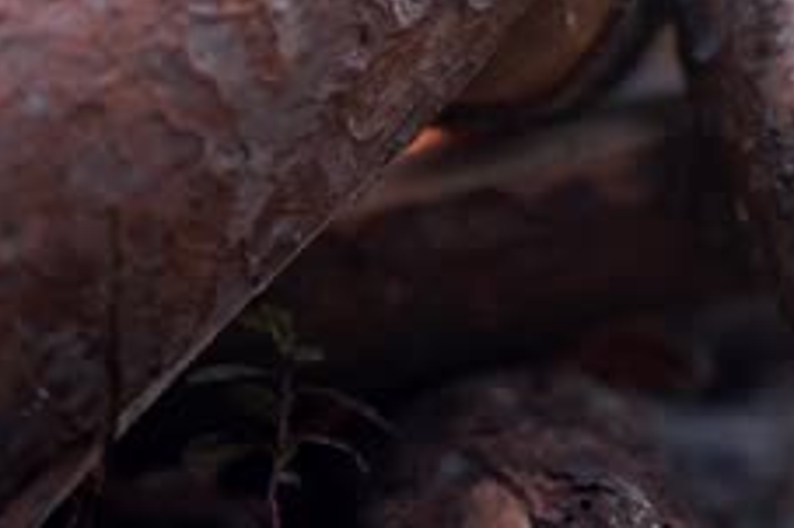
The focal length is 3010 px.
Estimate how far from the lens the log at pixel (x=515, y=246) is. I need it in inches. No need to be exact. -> The camera is 44 in from the log at pixel (x=515, y=246).
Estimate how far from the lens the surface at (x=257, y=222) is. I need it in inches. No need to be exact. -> The camera is 34 in from the surface at (x=257, y=222).
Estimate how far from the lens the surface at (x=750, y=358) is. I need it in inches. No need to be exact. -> The camera is 57 in from the surface at (x=750, y=358).
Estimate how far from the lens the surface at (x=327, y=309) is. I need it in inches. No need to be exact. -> The camera is 42 in from the surface at (x=327, y=309).
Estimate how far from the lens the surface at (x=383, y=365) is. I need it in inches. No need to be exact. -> The camera is 43 in from the surface at (x=383, y=365).
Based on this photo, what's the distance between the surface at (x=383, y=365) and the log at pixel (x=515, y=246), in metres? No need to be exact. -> About 0.07 m apart.
